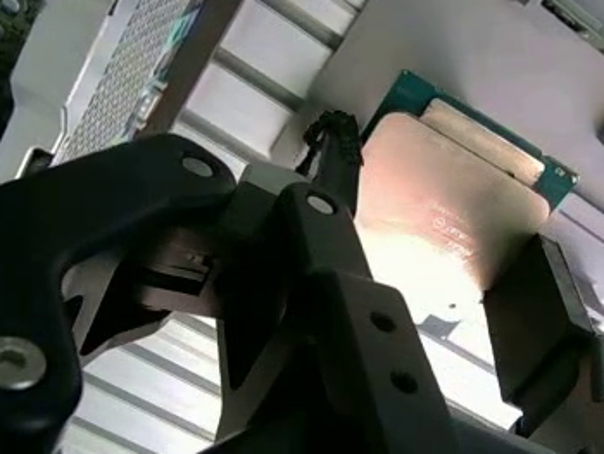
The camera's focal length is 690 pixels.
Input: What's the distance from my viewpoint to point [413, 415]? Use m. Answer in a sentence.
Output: Seen from the camera, point [413, 415] lies at a depth of 0.075 m.
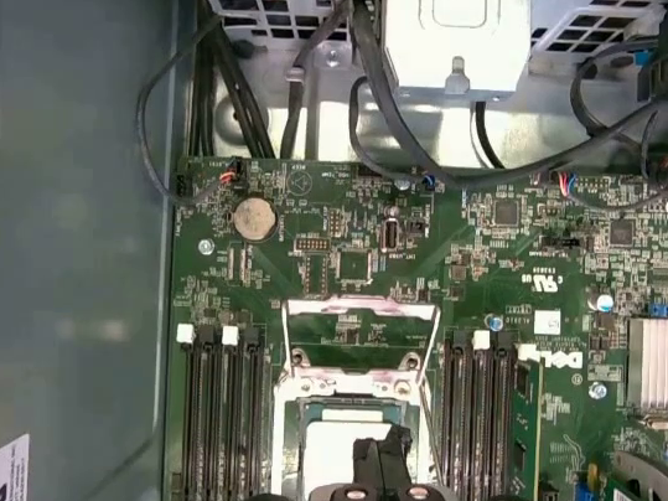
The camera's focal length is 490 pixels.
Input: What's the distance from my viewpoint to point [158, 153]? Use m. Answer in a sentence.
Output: Seen from the camera, point [158, 153] lies at a depth of 0.226 m.
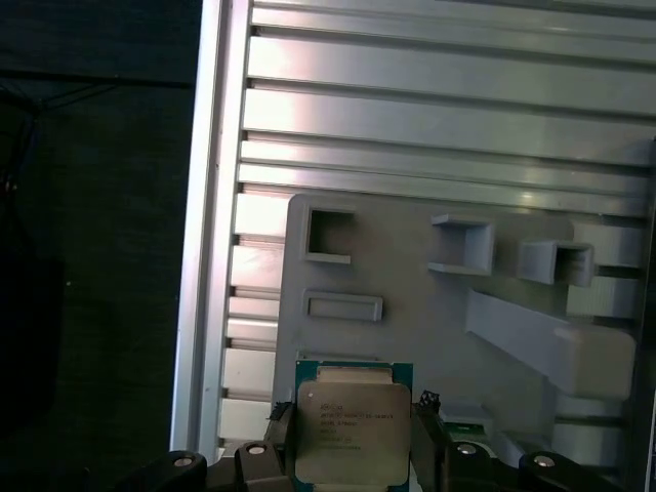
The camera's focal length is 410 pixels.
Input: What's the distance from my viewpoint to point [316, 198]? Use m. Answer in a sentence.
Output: Seen from the camera, point [316, 198] lies at a depth of 0.306 m.
